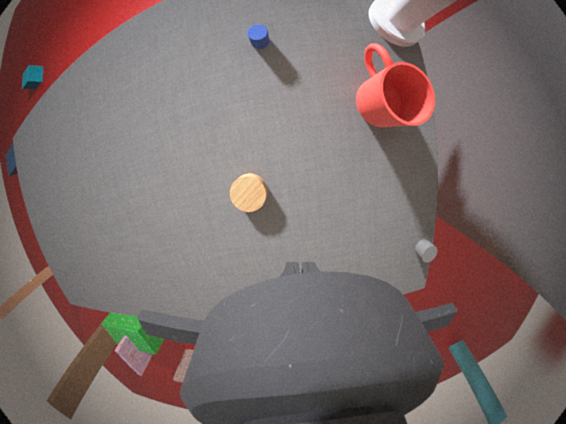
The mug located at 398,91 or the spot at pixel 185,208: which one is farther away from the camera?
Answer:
The spot at pixel 185,208.
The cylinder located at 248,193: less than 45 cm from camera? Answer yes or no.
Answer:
Yes.
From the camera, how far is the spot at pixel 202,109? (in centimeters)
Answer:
Approx. 26.1 cm.
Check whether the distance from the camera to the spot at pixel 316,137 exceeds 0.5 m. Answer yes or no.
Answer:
No.
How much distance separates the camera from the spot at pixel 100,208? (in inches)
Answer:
Approx. 12.4 in.
